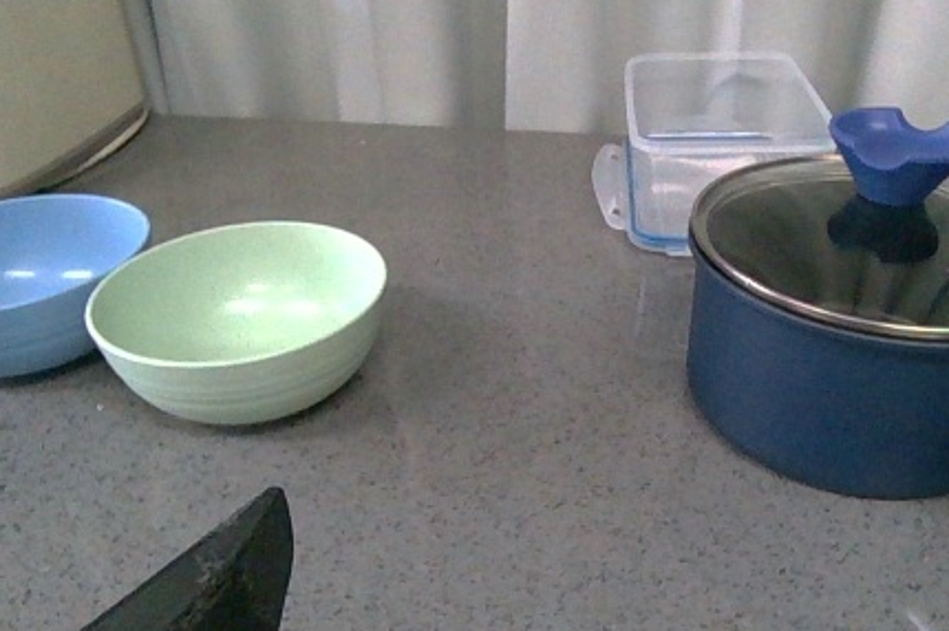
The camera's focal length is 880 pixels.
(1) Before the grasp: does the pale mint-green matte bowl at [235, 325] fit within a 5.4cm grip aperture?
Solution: no
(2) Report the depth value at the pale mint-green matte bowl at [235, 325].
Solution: 47cm
